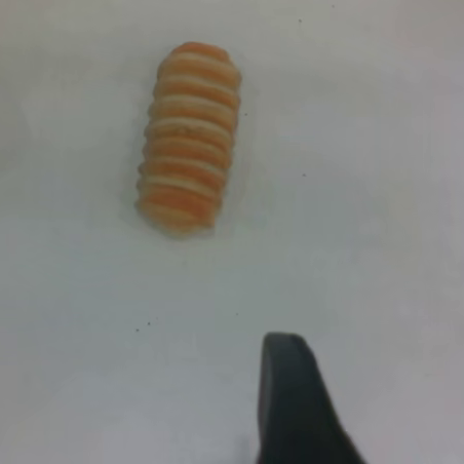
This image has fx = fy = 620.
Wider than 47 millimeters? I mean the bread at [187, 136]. Yes.
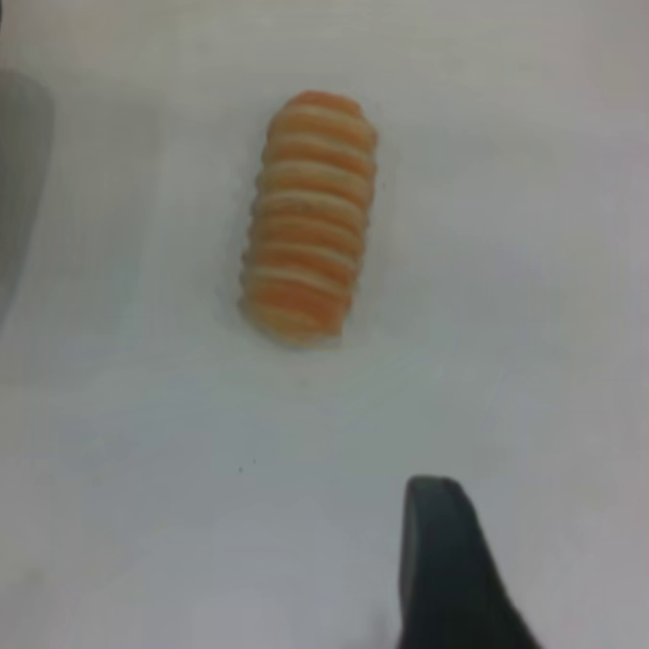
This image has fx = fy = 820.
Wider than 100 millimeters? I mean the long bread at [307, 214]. No.
